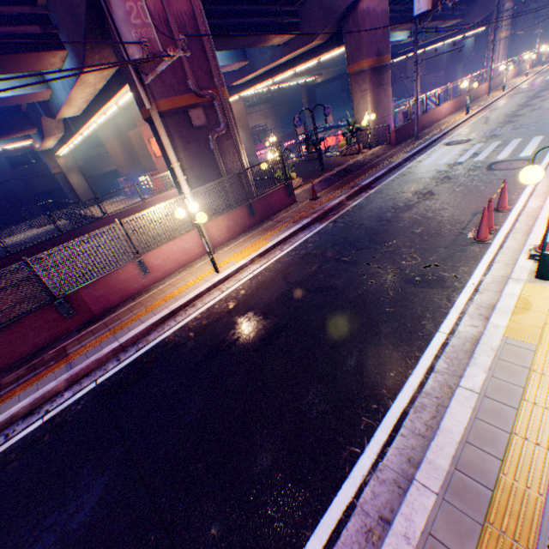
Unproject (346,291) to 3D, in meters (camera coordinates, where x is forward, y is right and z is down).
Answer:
(6.36, 1.66, 0.39)

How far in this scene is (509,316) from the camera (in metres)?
4.32

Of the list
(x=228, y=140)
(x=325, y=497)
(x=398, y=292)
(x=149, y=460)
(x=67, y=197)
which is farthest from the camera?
(x=67, y=197)

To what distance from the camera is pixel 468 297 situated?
520 cm

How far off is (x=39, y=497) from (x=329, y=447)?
4.32m

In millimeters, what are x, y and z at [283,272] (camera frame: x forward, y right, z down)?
(7914, 260, -62)

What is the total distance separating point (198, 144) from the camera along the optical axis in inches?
417

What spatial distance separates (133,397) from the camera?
17.3 feet

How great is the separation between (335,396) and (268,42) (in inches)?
856

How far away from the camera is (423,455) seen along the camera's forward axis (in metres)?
3.22

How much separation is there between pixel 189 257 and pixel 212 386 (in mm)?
5648

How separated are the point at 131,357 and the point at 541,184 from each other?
12461 millimetres

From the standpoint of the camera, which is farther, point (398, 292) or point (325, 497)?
point (398, 292)

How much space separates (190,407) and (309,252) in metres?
5.47

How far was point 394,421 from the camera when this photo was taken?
3.65 m

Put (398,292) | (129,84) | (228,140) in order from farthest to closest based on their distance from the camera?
(228,140) > (129,84) > (398,292)

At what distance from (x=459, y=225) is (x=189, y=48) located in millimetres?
10645

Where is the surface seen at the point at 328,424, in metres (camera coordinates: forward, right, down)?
(3.85, 0.75, 2.10)

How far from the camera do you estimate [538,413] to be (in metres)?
3.11

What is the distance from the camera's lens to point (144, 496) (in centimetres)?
367

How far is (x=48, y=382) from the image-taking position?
6.03 metres

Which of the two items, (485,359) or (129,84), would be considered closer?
(485,359)
